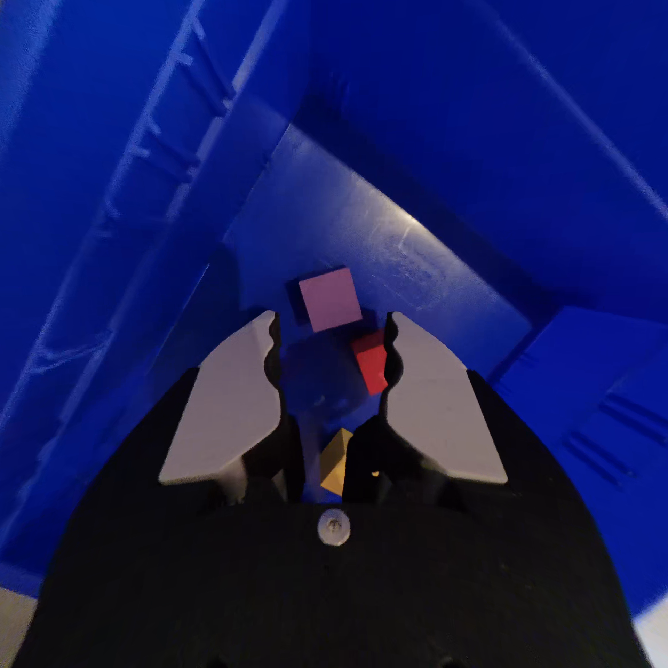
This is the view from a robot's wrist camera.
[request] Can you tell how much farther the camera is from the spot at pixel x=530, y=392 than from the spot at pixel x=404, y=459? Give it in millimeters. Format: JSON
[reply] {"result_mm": 90}
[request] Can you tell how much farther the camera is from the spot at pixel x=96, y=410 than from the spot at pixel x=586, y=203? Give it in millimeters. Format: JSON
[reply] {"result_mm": 41}
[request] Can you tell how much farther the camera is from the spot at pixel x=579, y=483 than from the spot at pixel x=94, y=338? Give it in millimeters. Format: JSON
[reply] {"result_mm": 23}
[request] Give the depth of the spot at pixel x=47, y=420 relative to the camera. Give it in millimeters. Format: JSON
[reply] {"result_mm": 104}
